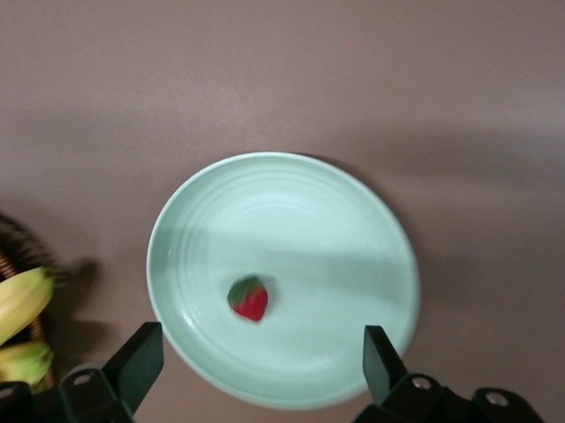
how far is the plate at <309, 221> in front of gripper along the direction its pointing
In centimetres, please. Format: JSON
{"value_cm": 8.7}
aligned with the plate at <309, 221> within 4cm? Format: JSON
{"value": false}
